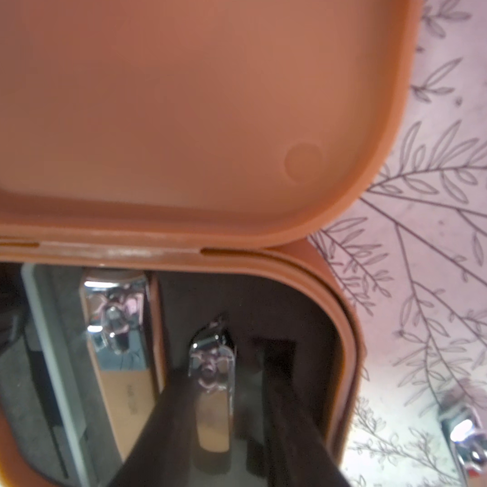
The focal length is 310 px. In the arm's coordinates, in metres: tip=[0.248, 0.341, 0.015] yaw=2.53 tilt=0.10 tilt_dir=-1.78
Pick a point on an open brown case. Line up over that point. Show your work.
Open brown case: at (346, 343)
Spot straight below the gripper: (229, 385)
Error right in the picture ≈ 0.029 m
Error up in the picture ≈ 0.029 m
Picture right, in the arm's axes = (cos(yaw), sin(yaw)) = (cos(2.53), sin(2.53)) = (-0.819, 0.574)
Picture up, in the arm's axes = (-sin(yaw), cos(yaw)) = (-0.574, -0.819)
Move = error right * picture right + error up * picture up = 0.029 * (-0.819, 0.574) + 0.029 * (-0.574, -0.819) = (-0.040, -0.007) m
New position = tip + move = (0.248, 0.341) + (-0.040, -0.007) = (0.208, 0.334) m
Length of the move = sqrt((-0.040)^2 + (-0.007)^2) = 0.041 m
Already lined up (within 0.02 m)? 0.041 >= 0.02, so no
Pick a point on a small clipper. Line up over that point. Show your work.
Small clipper: at (211, 367)
Spot straight below the gripper: (229, 385)
Error right in the picture ≈ -0.005 m
Error up in the picture ≈ 0.014 m
Picture right, in the arm's axes = (cos(yaw), sin(yaw)) = (cos(2.53), sin(2.53)) = (-0.819, 0.574)
Picture up, in the arm's axes = (-sin(yaw), cos(yaw)) = (-0.574, -0.819)
Move = error right * picture right + error up * picture up = -0.005 * (-0.819, 0.574) + 0.014 * (-0.574, -0.819) = (-0.004, -0.014) m
New position = tip + move = (0.248, 0.341) + (-0.004, -0.014) = (0.244, 0.327) m
Length of the move = sqrt((-0.004)^2 + (-0.014)^2) = 0.015 m
Already lined up (within 0.02 m)? 0.015 < 0.02, so yes
